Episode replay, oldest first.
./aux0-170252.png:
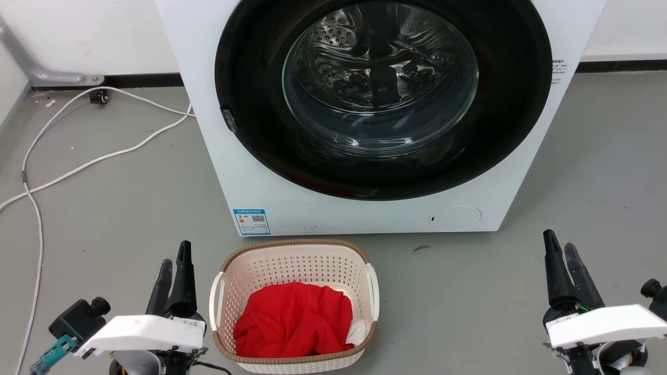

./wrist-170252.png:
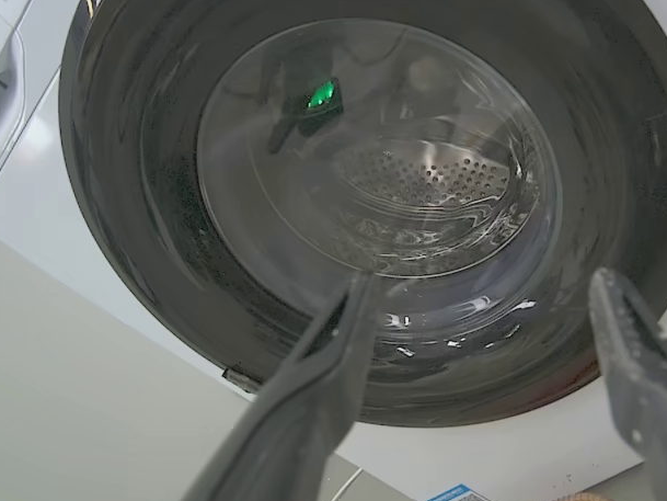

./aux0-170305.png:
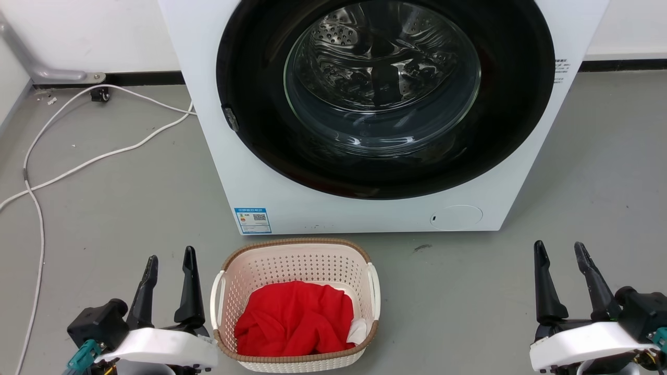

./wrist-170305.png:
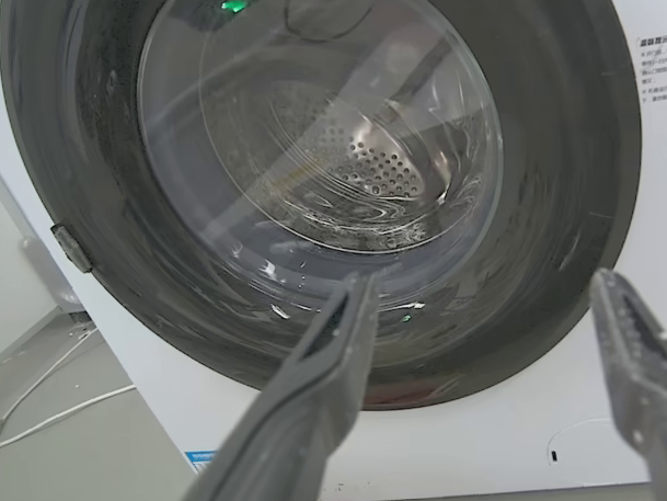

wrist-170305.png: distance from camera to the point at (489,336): 0.439 metres
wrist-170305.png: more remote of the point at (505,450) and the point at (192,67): the point at (505,450)
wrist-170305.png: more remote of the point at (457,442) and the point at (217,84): the point at (457,442)
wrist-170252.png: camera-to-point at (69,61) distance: 0.443 metres
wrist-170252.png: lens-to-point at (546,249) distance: 0.431 metres
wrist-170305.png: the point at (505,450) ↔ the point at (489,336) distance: 0.213 metres
